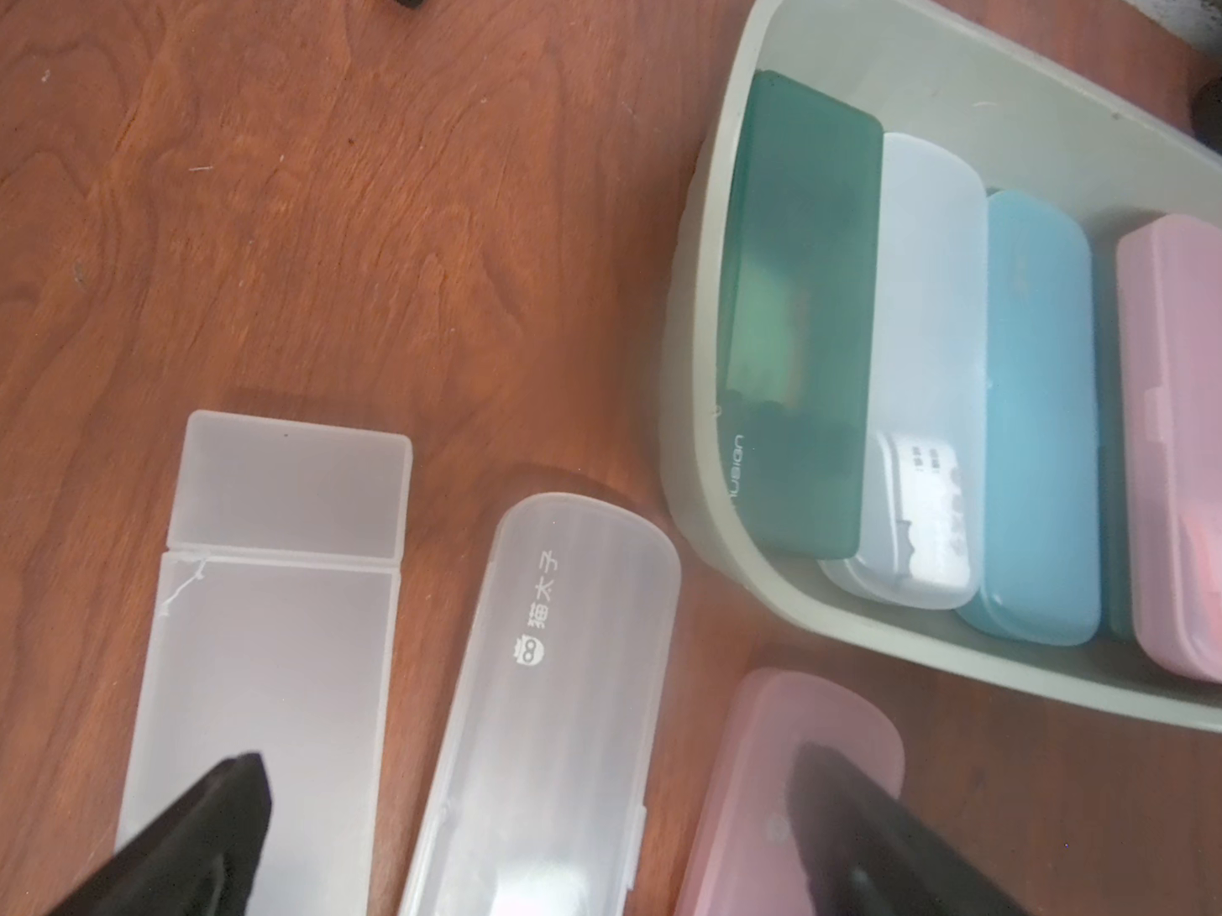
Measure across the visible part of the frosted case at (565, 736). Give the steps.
Physical span ≈ 7.5 cm
Opposite edges: (452, 708), (648, 758)
Span in pixels = √((648 − 452)² + (758 − 708)²) = 202 px
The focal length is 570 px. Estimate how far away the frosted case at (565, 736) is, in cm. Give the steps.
Depth = focal length × physical span / span in pixels = 570 × 7.5 / 202 = 21.2 cm
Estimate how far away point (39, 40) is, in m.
0.212
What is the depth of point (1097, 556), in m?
0.273
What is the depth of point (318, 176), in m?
0.230
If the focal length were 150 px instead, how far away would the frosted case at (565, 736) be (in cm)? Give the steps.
Depth = focal length × physical span / span in pixels = 150 × 7.5 / 202 = 5.6 cm
